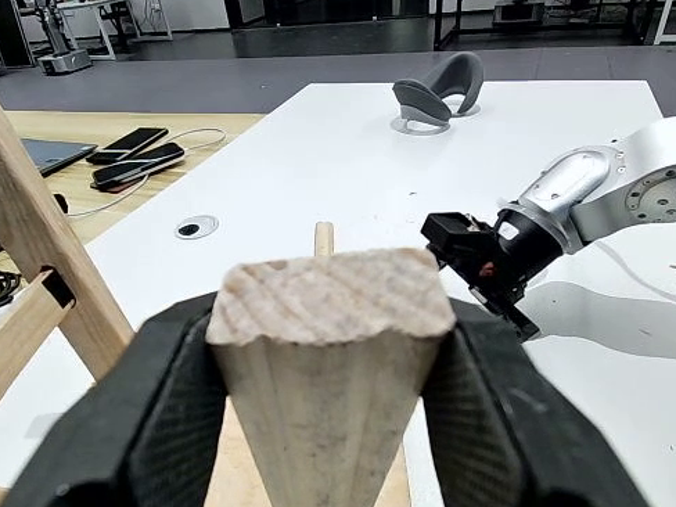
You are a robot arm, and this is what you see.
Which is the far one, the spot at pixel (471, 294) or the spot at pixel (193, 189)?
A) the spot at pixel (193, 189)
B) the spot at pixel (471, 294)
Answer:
A)
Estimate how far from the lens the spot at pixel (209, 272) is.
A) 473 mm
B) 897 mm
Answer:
A)
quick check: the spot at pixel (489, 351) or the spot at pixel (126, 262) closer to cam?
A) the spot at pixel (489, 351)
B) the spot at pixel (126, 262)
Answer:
A)
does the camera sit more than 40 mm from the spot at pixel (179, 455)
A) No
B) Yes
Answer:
B)
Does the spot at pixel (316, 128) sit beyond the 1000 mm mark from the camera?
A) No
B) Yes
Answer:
A)
